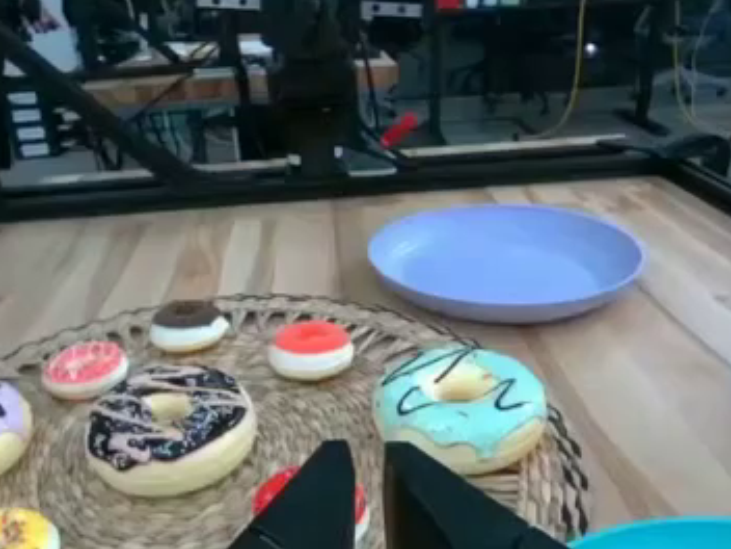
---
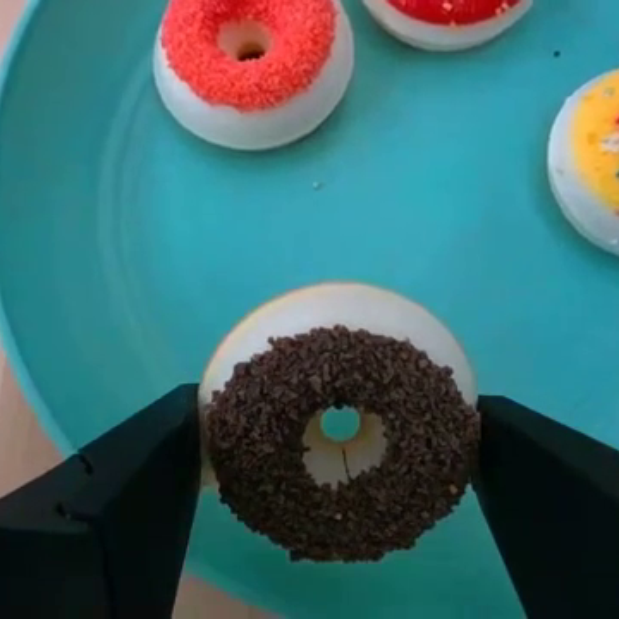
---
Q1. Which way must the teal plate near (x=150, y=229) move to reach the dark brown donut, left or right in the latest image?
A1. right

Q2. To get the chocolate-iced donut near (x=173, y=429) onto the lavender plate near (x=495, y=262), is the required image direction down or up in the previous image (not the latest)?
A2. up

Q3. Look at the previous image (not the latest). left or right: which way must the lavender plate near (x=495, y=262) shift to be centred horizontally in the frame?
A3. left

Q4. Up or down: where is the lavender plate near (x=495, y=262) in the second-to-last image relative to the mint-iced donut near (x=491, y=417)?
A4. up

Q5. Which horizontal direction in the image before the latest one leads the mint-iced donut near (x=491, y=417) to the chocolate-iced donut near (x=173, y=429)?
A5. left

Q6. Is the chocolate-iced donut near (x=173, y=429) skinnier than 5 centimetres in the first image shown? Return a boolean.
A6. false

